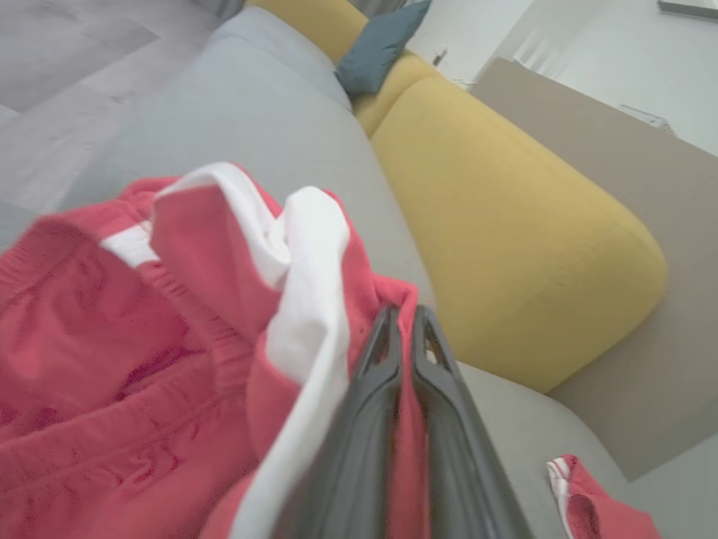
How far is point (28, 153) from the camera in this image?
2.786ft

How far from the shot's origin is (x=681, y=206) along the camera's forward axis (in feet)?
2.294

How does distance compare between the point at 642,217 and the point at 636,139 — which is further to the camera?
the point at 636,139

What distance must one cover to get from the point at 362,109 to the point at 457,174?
37.11 inches

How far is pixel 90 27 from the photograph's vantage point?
58.88 inches

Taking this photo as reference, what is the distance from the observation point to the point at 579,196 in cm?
60.2

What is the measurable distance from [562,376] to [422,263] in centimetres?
38.7

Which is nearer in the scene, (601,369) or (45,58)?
(601,369)

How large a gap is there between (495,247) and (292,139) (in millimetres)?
452

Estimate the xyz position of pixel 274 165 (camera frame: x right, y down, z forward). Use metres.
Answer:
(-0.135, -0.169, 0.621)

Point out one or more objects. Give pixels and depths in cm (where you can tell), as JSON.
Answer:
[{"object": "blue cushion", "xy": [375, 46], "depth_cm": 161.9}, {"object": "garment", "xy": [75, 359]}]

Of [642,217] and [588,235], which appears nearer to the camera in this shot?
[588,235]

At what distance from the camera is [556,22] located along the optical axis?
1.506m

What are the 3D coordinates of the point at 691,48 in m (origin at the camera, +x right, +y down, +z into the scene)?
(1.126, -0.762, 1.099)

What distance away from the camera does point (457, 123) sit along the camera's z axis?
994 mm

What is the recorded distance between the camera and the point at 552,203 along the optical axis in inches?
24.25

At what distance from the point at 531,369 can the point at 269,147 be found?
0.637 m

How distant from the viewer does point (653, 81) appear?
1177 mm
